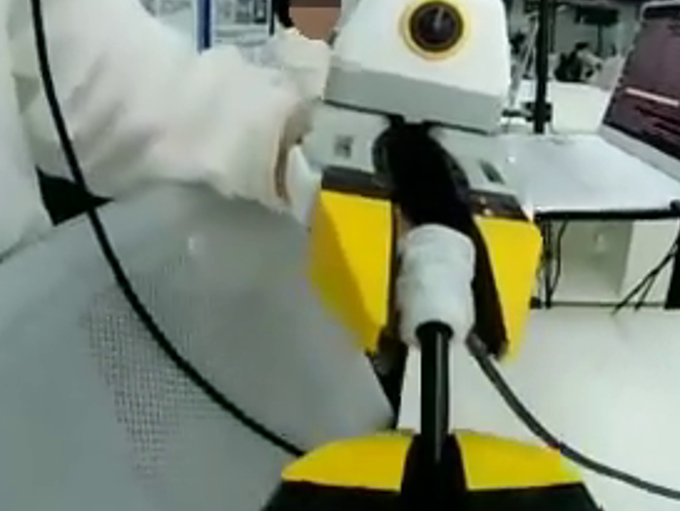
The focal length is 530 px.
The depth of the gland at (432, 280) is 13.1cm.
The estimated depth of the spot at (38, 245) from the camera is 20.6cm.
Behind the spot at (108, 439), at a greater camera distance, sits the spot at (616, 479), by 11.3cm.
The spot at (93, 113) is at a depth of 29.4cm.
